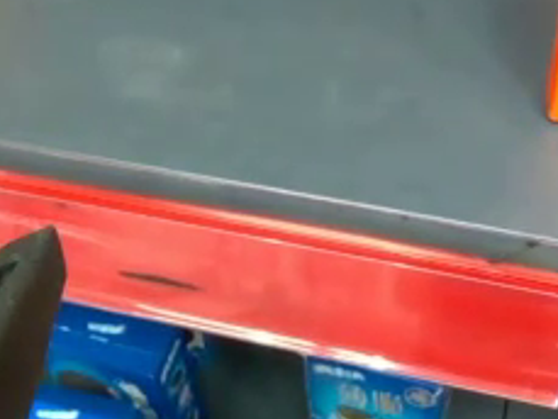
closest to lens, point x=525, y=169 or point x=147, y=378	point x=525, y=169
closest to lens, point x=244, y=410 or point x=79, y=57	point x=79, y=57
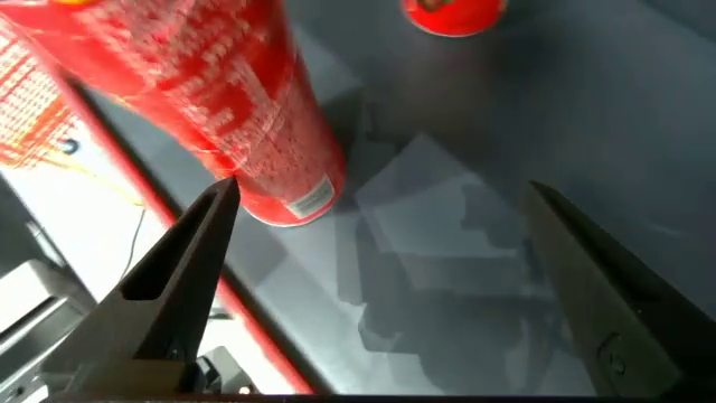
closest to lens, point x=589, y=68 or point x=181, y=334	point x=181, y=334
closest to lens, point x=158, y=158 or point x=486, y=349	point x=486, y=349
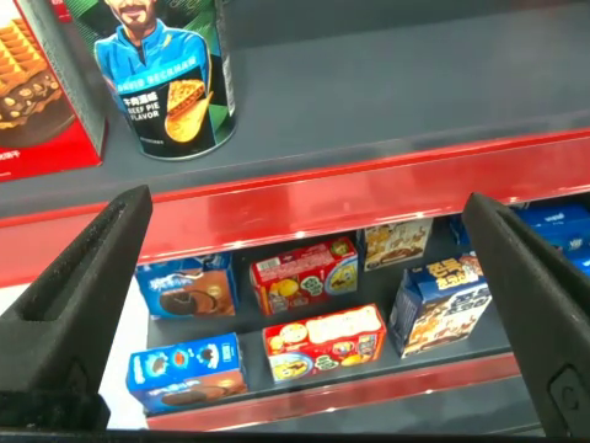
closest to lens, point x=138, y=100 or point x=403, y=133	point x=138, y=100
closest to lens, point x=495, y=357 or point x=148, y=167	point x=148, y=167
